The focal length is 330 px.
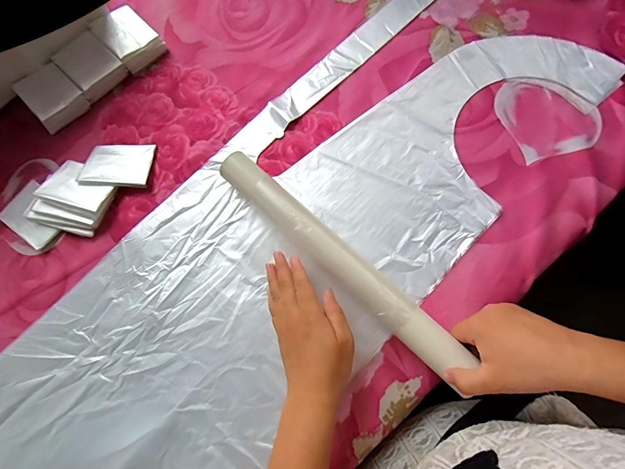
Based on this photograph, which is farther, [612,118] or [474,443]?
[612,118]

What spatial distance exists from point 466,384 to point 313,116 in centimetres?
35.1

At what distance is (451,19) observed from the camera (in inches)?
18.00

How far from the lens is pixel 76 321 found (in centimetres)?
38.8

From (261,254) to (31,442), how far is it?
31.9 cm

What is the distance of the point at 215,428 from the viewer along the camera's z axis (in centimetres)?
35.4

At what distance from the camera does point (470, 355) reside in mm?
327

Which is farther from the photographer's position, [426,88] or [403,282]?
[426,88]

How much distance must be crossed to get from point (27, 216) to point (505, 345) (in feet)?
1.786

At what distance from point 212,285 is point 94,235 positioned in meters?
0.163

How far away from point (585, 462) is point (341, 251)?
0.788ft

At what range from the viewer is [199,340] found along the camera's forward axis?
0.378m

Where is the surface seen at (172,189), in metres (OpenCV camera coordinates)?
(-0.179, -0.058, 0.421)

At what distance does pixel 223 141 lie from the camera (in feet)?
1.428

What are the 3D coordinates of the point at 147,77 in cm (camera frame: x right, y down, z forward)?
(-23.3, -22.1, 46.5)

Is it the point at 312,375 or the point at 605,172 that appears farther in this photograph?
the point at 605,172

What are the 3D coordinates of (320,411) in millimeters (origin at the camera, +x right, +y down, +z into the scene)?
(7, 157, 292)

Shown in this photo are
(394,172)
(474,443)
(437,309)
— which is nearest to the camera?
(474,443)

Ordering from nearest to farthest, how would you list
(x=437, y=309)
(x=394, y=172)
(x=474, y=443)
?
(x=474, y=443) < (x=437, y=309) < (x=394, y=172)

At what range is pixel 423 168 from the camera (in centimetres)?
40.8

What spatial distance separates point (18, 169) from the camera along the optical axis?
1.450 ft

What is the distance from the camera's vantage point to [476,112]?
0.424 meters

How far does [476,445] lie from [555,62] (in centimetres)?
46.4
